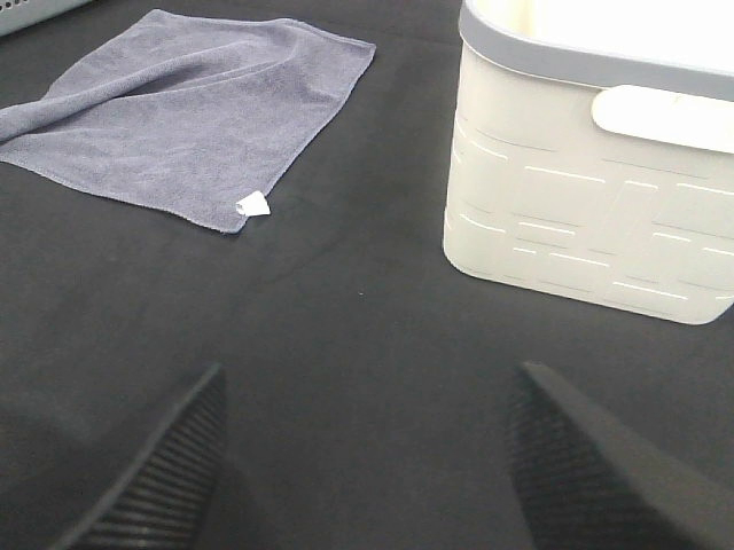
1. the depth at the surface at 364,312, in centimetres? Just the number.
43.6
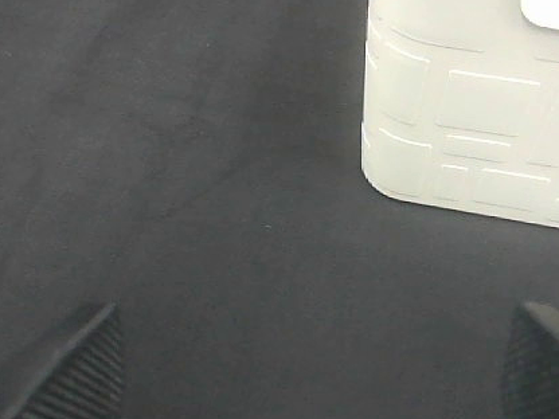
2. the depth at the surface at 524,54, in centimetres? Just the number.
32.5
